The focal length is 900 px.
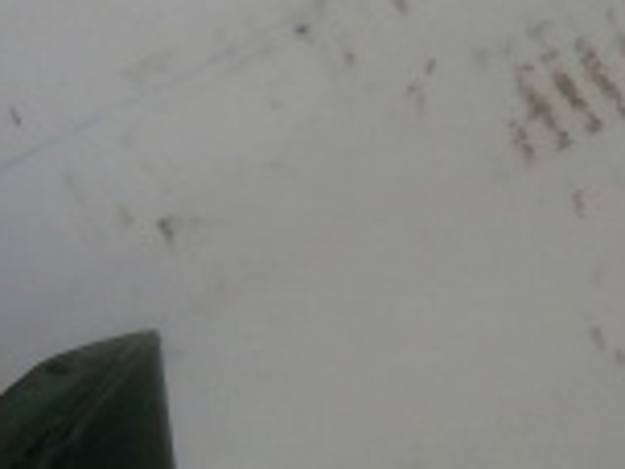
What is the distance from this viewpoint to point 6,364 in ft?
0.988

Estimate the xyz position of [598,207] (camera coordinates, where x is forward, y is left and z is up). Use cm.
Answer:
(28.4, -9.3, 0.9)

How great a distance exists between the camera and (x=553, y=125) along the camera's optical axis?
285mm

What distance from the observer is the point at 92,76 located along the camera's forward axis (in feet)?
0.985

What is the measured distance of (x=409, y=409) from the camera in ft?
0.947

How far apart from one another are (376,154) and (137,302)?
90mm

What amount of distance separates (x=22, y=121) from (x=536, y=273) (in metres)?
0.170

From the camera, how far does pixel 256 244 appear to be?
294 mm

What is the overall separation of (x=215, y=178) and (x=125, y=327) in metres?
0.056

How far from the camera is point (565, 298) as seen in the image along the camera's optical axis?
11.18 inches

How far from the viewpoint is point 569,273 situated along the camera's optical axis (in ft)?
0.932

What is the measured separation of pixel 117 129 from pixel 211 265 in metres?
0.052

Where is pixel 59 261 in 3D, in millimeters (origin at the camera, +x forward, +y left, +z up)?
(300, 79, -9)

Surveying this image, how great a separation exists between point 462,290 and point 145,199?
105mm

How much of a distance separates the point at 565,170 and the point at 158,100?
132 millimetres

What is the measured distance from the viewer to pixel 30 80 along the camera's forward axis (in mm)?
302

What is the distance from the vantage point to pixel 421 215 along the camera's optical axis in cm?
28.9

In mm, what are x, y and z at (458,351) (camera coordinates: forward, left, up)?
(287, -48, -38)
